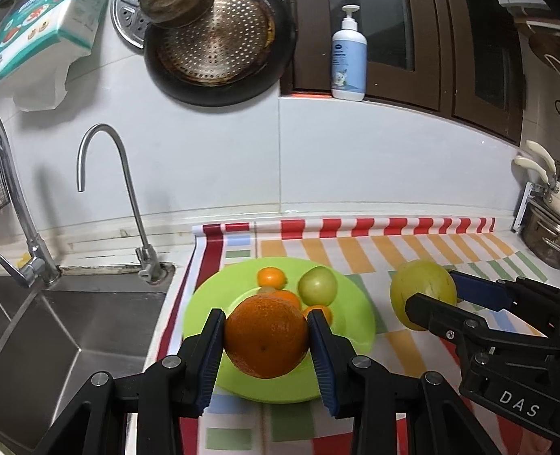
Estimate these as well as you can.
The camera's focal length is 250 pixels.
the surface at [279, 116] z distance from camera: 36.9 cm.
point-to-point distance the surface at [255, 404]–the surface at [198, 192]: 34.3 cm.
range to the surface at [198, 192]: 41.5 cm.
camera range gap the surface at [106, 362] over the surface at [255, 404]: 3.7 cm.
depth to the surface at [208, 112]: 35.2 cm.
distance camera to the surface at [219, 300]: 29.4 cm.
the surface at [134, 147] z-depth: 35.9 cm.
